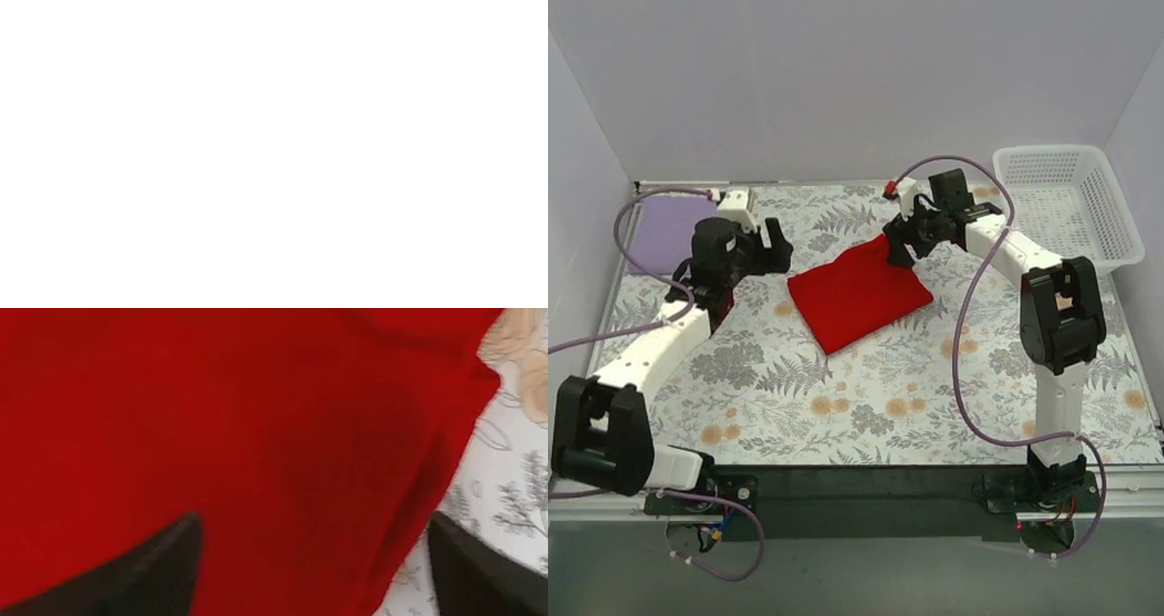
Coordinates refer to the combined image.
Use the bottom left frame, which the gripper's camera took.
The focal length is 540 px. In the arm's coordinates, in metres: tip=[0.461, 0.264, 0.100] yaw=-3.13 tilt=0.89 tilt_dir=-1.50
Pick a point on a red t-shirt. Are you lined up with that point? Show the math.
Red t-shirt: at (155, 353)
Going straight down, the gripper lands at: (328, 504)
Error right in the image ≈ -0.072 m
Error up in the image ≈ 0.062 m
Image right, in the arm's axes = (cos(yaw), sin(yaw)) = (cos(-3.13), sin(-3.13)) = (-1.000, -0.012)
Image up, in the arm's axes = (-sin(yaw), cos(yaw)) = (0.012, -1.000)
Move = error right * image right + error up * image up = -0.072 * (-1.000, -0.012) + 0.062 * (0.012, -1.000) = (0.073, -0.061) m
Goal = tip + move = (0.461, 0.264) + (0.073, -0.061) = (0.534, 0.203) m
Length of the move = sqrt(0.073^2 + (-0.061)^2) = 0.095 m
Lined up (within 0.02 m)? 0.095 >= 0.02, so no
